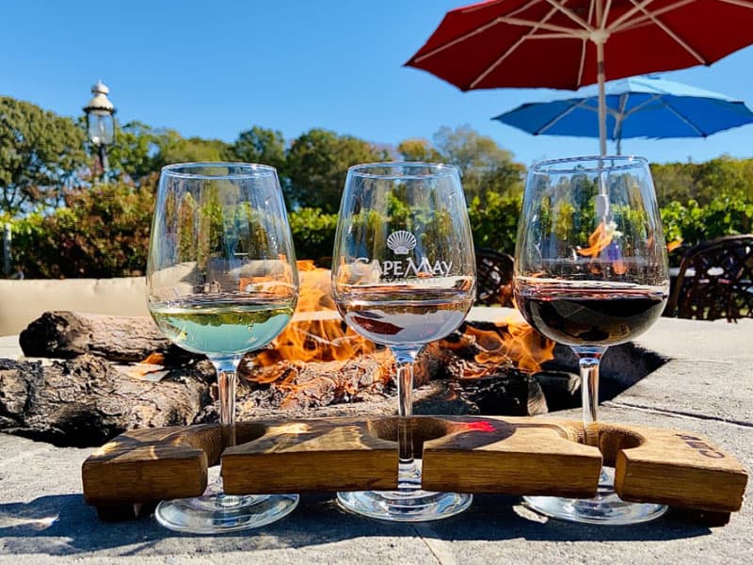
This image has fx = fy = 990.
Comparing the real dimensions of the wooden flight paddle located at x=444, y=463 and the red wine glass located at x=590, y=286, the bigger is the wooden flight paddle.
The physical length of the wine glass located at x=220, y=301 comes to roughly 17 centimetres.
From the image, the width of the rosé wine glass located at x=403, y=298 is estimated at 6 centimetres.
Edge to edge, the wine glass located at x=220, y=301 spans 7 centimetres.
